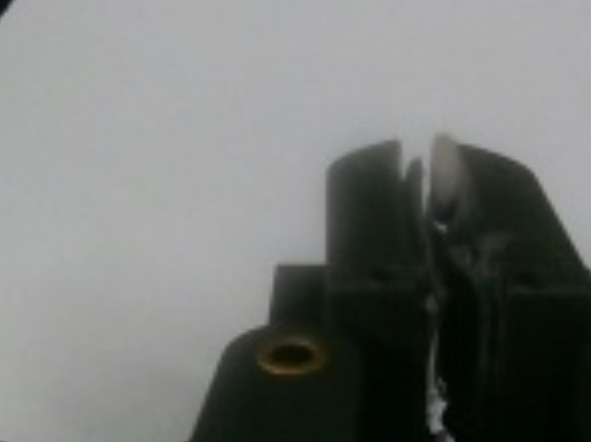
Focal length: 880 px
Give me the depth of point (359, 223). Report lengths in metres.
0.091 m
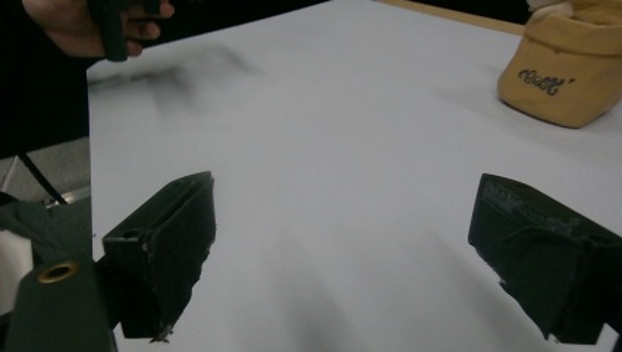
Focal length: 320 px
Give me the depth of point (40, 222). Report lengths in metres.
0.303 m
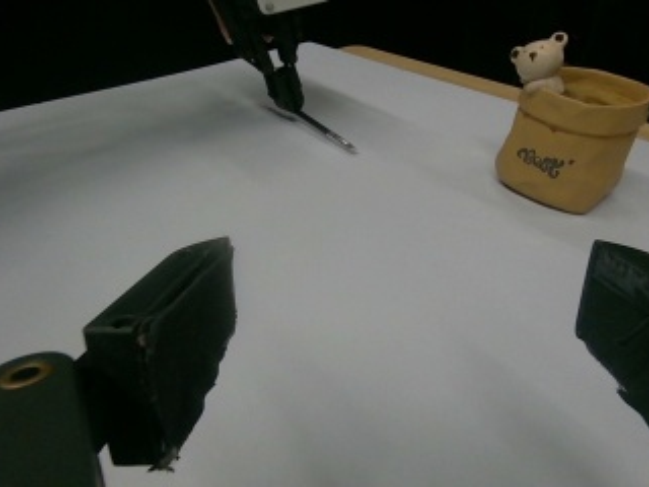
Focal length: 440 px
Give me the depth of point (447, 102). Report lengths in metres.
0.460 m
